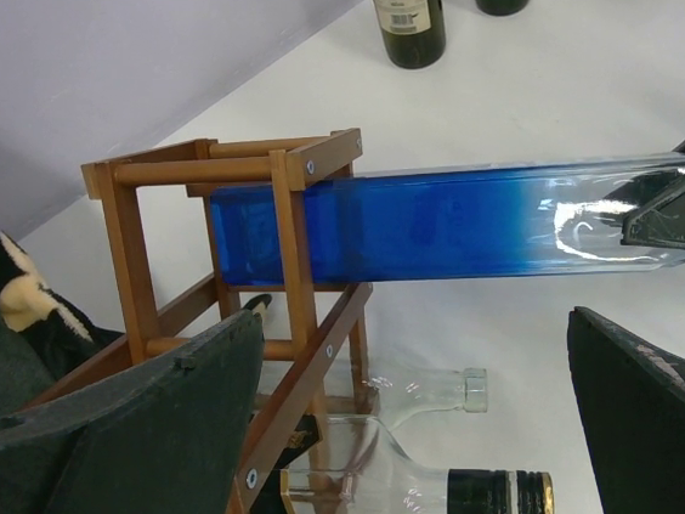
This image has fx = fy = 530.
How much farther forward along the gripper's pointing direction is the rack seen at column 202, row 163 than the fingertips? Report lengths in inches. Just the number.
5.6
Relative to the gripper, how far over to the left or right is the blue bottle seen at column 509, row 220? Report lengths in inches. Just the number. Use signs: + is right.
2.0
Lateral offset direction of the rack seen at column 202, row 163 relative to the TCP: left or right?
left
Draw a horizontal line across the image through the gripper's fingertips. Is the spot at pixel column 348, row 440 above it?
no
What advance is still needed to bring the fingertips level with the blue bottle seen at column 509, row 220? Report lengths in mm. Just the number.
119
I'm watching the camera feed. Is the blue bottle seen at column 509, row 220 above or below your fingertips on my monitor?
above
